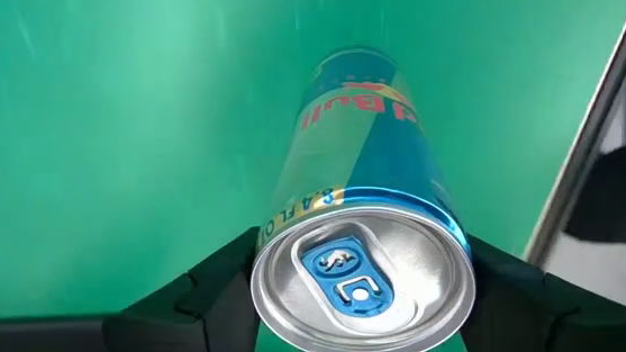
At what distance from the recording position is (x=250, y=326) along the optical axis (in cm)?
8.2

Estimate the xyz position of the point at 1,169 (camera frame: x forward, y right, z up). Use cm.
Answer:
(23.7, -20.2, 0.4)

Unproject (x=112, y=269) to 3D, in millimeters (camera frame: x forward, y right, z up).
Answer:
(267, -147, -69)

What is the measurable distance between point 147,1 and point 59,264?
7.54 inches

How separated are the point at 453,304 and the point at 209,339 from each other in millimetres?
55

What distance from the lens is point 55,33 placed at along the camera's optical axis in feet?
0.71

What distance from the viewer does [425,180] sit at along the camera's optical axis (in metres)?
0.08

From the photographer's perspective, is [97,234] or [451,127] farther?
[97,234]

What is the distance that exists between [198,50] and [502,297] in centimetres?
20.1

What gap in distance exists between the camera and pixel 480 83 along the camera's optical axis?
0.20 meters

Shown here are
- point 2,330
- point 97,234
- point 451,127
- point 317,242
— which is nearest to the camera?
point 2,330

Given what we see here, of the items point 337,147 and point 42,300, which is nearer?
point 337,147

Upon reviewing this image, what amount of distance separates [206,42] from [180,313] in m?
0.18

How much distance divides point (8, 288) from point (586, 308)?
333 mm

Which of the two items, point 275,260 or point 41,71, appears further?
point 41,71

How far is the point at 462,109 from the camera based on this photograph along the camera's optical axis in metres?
0.21

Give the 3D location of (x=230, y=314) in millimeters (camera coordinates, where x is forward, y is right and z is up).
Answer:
(70, -16, -27)

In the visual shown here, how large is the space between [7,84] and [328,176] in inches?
9.55

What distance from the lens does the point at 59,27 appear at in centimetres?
21.6

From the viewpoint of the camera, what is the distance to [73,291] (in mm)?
267

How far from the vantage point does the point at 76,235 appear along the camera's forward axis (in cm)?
25.7

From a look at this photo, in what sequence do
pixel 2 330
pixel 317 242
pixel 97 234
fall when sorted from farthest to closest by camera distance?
pixel 97 234
pixel 317 242
pixel 2 330

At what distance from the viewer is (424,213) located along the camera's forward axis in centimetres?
7.4
